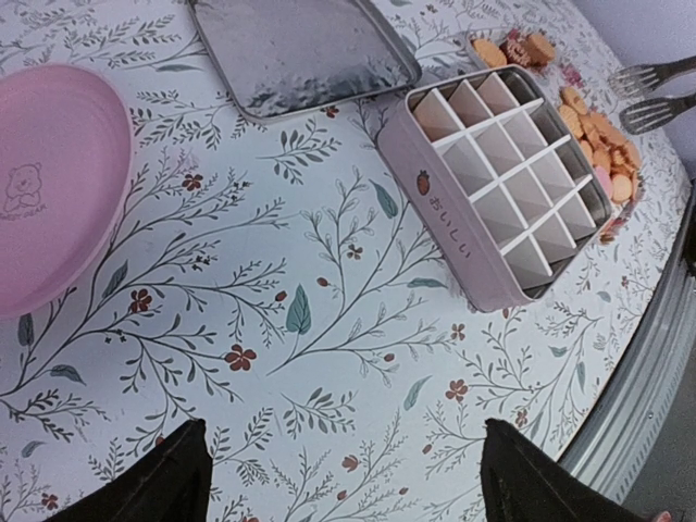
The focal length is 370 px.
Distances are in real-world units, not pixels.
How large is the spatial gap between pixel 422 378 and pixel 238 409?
132 millimetres

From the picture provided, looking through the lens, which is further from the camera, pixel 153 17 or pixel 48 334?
pixel 153 17

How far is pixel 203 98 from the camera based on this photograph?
0.862 feet

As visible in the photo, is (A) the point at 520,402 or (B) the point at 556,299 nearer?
(A) the point at 520,402

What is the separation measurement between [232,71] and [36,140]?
0.562 feet

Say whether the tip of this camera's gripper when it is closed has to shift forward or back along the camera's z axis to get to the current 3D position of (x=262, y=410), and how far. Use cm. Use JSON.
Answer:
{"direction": "forward", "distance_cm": 12.8}

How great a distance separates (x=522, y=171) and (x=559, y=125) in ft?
0.322

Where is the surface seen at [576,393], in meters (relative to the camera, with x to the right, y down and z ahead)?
(0.231, 0.136, 0.302)

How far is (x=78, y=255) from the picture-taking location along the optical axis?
0.654ft

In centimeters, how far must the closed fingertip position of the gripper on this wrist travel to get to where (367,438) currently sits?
16.2

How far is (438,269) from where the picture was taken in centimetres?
28.6

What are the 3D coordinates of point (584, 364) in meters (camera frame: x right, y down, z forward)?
(0.245, 0.111, 0.314)

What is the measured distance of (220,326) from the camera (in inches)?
8.97

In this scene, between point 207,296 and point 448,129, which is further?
point 448,129

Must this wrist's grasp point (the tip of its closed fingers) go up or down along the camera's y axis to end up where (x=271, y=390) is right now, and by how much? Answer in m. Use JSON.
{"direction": "down", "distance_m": 0.036}

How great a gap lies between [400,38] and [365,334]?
29.0 cm

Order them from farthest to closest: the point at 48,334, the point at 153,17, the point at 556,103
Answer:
the point at 556,103 → the point at 153,17 → the point at 48,334

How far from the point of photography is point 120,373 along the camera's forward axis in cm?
20.0

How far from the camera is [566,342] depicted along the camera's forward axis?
0.312 meters

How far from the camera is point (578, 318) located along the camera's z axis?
0.324 meters

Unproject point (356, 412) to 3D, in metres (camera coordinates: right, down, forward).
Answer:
(0.008, 0.108, 0.239)

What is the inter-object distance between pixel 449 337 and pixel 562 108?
33.7cm

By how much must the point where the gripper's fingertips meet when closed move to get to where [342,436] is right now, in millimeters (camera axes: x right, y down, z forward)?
(-2, 71, 139)

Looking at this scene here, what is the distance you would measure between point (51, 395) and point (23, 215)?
127 millimetres

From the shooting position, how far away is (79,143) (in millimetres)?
218

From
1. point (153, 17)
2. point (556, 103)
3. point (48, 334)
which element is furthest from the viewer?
point (556, 103)

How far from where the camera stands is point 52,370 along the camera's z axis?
184 millimetres
